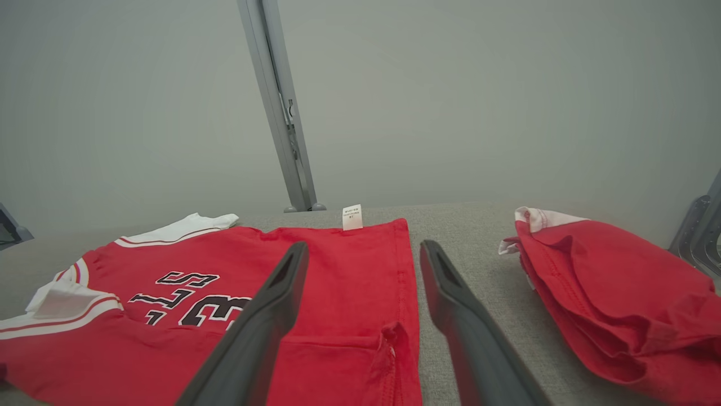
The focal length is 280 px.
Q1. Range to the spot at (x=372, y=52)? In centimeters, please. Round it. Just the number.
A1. 57

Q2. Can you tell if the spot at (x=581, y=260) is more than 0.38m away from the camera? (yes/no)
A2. no

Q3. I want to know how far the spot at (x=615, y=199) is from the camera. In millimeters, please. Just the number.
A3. 665

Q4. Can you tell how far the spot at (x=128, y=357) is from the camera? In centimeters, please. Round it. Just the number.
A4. 22

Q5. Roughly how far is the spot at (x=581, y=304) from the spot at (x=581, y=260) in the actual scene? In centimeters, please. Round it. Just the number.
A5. 4

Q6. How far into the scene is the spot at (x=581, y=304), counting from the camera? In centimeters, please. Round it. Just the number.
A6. 19

